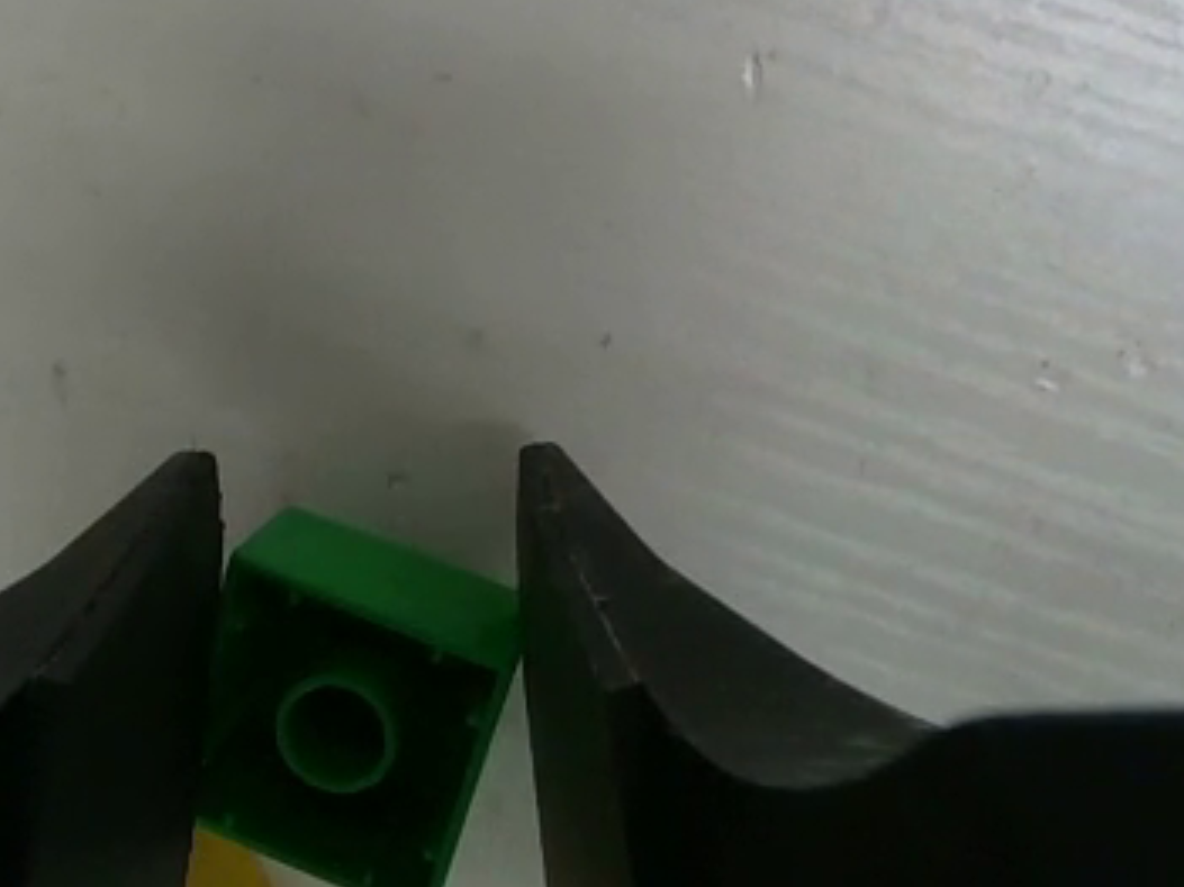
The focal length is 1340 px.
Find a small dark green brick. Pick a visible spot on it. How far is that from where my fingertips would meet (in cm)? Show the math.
Where the fingertips would meet: at (371, 482), depth ≈ 14.9 cm
Small dark green brick: at (362, 652), depth ≈ 14.3 cm
Ahead = object depth - fingertip depth = 14.3 - 14.9 = -0.6 cm
Right of the fingertips ≈ -0.1 cm
Down from the fingertips ≈ 1.8 cm
Straight-line distance = sqrt(ahead^2 + right^2 + down^2) = sqrt((-0.6)^2 + (-0.1)^2 + 1.8^2) = 1.9 cm
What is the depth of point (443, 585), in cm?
14.5
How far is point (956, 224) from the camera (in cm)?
14.1
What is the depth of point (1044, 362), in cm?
14.1
